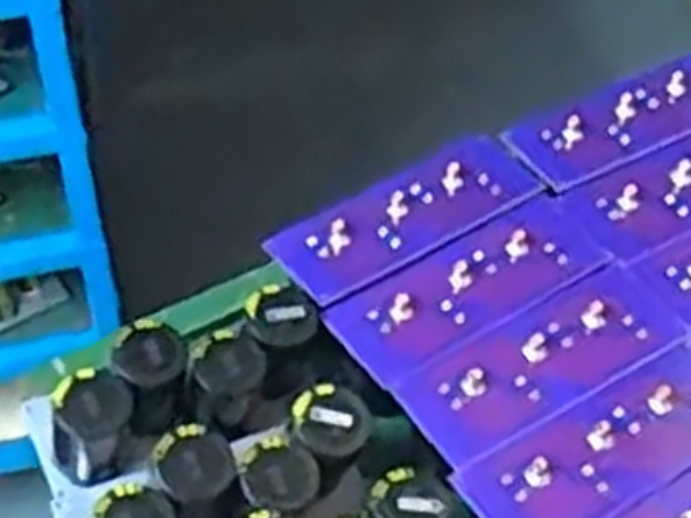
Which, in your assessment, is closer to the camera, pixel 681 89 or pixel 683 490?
pixel 683 490

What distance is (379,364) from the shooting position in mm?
607

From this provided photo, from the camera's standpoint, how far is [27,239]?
1041mm

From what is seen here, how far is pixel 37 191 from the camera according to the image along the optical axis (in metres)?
1.064

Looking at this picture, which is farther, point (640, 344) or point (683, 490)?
point (640, 344)

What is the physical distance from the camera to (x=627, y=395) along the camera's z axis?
595 millimetres

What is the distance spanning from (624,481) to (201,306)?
23.6 centimetres

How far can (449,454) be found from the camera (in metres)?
0.574

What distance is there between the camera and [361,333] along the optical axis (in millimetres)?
619

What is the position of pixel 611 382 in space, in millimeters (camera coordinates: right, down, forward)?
(121, 56, 598)

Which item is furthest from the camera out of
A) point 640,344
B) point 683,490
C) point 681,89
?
point 681,89

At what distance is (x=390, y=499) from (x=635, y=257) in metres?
0.188

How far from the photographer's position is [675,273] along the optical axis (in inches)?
25.28

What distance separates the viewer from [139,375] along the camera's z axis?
1.931 feet

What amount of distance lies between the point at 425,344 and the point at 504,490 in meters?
0.086

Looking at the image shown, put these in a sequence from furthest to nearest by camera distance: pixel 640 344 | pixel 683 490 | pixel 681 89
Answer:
pixel 681 89
pixel 640 344
pixel 683 490

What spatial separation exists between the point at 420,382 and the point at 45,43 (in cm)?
43.9

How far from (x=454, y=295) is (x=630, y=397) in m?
0.098

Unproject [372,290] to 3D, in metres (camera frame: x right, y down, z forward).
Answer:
(0.013, 0.015, 0.633)

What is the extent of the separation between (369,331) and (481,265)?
6.9 cm

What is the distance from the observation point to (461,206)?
67.2 centimetres

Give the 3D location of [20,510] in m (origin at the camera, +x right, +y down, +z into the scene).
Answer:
(-0.300, 0.233, 1.221)
